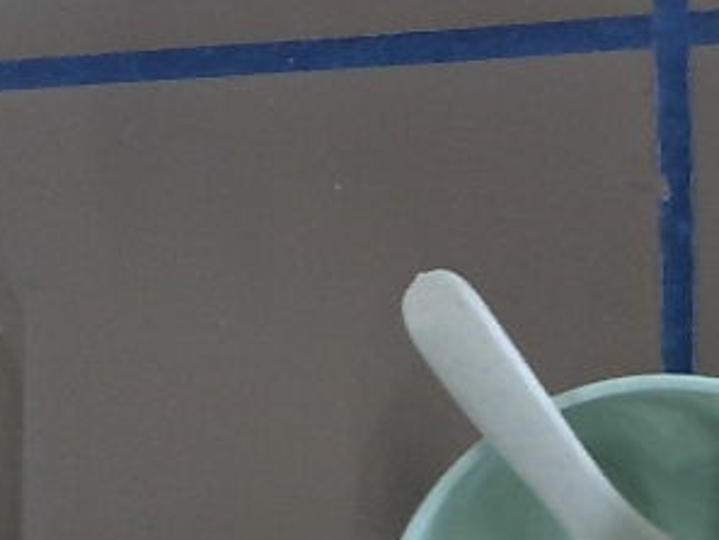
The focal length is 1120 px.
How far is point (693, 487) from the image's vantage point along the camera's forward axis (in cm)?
27.6

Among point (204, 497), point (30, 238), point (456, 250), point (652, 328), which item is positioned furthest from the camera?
point (30, 238)

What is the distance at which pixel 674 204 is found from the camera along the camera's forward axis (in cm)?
30.0

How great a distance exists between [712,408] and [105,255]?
19.6cm

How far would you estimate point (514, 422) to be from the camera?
249 mm

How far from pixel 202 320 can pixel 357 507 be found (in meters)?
0.072

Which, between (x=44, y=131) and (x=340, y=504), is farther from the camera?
(x=44, y=131)

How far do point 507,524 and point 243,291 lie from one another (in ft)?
0.364

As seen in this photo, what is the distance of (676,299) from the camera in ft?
0.980

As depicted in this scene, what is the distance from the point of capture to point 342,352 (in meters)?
0.332

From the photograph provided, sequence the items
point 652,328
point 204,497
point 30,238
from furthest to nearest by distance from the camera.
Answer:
point 30,238 → point 204,497 → point 652,328

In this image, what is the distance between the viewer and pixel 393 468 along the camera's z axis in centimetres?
32.5

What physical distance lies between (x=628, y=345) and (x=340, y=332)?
0.275 ft

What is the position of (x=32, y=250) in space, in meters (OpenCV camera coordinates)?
(-0.101, -0.007, 0.369)

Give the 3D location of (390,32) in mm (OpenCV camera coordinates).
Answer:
(9, -71, 330)

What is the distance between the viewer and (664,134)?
0.301 metres

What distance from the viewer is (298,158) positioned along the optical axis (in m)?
0.339

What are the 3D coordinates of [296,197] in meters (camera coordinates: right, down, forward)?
(-0.019, -0.022, 0.339)

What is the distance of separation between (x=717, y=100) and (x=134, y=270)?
0.183 metres

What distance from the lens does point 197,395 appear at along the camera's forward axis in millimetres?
347

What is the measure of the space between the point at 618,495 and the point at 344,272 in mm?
112

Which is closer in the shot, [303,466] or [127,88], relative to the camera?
[303,466]

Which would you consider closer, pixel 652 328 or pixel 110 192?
pixel 652 328
